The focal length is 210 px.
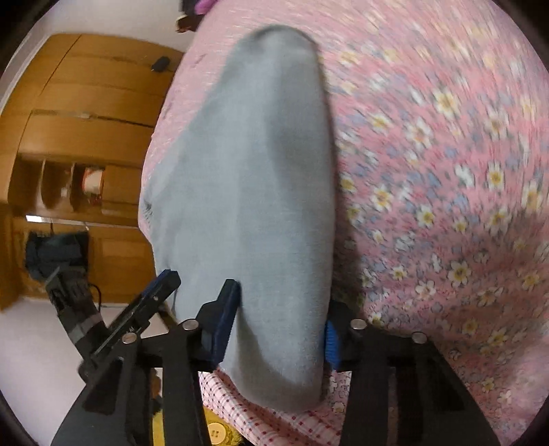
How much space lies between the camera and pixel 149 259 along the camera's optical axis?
71.85 inches

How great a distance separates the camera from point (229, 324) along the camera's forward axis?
88 millimetres

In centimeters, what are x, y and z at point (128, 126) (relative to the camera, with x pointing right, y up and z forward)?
(-125.6, 88.6, 132.4)

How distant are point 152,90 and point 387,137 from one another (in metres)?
2.219

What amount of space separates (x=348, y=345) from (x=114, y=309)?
238.5 centimetres

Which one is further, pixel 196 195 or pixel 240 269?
pixel 196 195

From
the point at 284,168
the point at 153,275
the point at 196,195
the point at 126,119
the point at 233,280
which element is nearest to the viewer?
the point at 284,168

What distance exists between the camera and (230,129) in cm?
12.4

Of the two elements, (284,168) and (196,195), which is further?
(196,195)

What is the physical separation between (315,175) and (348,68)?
57 millimetres

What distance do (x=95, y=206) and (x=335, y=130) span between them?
6.861ft

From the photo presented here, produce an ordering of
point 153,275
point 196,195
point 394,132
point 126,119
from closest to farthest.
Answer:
point 394,132
point 196,195
point 126,119
point 153,275

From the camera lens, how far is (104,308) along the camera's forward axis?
4.931 feet

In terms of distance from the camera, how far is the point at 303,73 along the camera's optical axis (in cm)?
8.7

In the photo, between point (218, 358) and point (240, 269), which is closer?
point (218, 358)

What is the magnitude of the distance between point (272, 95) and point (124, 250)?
2119 millimetres

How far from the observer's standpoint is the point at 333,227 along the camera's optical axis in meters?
0.088

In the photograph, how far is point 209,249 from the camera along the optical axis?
0.146 meters

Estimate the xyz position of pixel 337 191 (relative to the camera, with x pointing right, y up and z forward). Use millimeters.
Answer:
(27, 17, 89)

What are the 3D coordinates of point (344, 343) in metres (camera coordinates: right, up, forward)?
(0.026, -0.043, 0.069)

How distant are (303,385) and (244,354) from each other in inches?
1.49

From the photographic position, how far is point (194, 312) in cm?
16.9

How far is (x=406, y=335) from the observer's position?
69 mm
